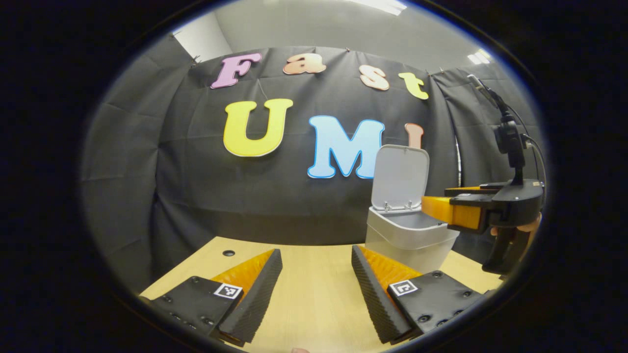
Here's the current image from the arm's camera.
| viewer distance to the spot at pixel (342, 98) (m) | 0.729 |
| the spot at pixel (226, 275) z distance from camera (m) | 0.075 |
| the spot at pixel (263, 112) camera distance (m) | 0.673 |
| viewer distance to the spot at pixel (337, 81) (m) | 0.718 |
